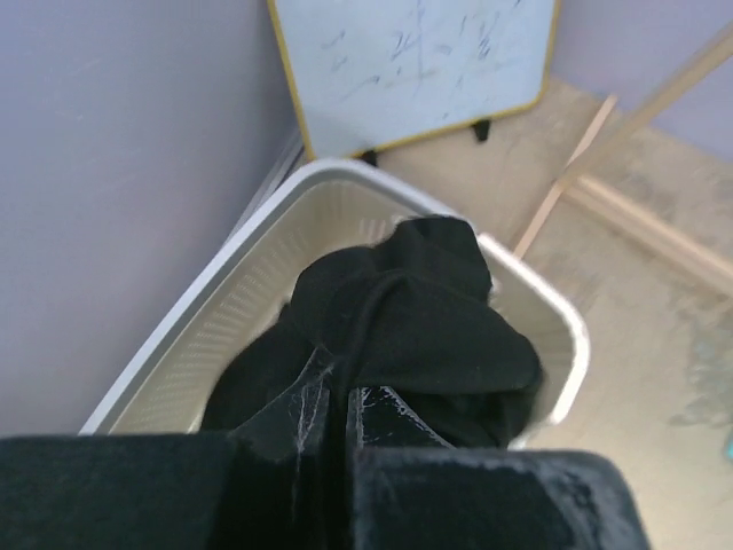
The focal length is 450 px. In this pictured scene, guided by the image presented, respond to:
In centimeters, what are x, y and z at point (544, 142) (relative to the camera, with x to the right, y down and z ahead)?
(22.2, -17.6, 57.1)

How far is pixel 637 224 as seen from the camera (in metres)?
0.52

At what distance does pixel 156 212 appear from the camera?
410mm

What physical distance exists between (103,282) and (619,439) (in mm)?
562

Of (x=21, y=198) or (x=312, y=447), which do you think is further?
(x=21, y=198)

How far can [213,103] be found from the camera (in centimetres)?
40.6

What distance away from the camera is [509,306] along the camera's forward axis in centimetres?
38.3

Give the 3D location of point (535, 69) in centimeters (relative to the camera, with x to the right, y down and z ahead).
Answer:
(19.4, -24.9, 52.4)

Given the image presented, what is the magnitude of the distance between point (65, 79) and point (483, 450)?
323 mm

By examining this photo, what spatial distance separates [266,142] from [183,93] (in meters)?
0.17

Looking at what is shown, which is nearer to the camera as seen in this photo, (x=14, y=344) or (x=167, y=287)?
(x=14, y=344)

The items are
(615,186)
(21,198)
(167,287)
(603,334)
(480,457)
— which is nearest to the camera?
(480,457)

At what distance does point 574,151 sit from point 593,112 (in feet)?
0.24

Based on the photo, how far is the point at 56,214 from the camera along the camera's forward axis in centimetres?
30.4

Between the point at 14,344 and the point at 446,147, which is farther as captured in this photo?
the point at 446,147

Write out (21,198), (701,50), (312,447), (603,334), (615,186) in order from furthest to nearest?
(615,186), (603,334), (701,50), (21,198), (312,447)

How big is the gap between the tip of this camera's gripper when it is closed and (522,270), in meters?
0.23

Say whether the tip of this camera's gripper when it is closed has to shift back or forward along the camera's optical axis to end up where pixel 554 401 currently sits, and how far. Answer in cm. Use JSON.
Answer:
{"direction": "forward", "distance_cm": 17.3}

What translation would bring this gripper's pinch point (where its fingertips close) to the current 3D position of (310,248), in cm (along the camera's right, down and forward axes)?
(-5.5, -5.7, 31.4)

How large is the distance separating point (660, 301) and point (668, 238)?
78 mm

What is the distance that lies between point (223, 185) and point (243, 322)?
159mm

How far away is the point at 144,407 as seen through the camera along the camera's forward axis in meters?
0.35

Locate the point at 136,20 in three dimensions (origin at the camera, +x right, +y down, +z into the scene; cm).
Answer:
(-15.2, -16.7, 28.4)

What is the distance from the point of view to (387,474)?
0.03 meters

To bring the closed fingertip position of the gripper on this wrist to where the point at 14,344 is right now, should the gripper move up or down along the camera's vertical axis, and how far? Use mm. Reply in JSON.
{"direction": "down", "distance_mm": 24}

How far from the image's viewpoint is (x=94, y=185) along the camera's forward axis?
1.060 ft

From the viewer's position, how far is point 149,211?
15.74 inches
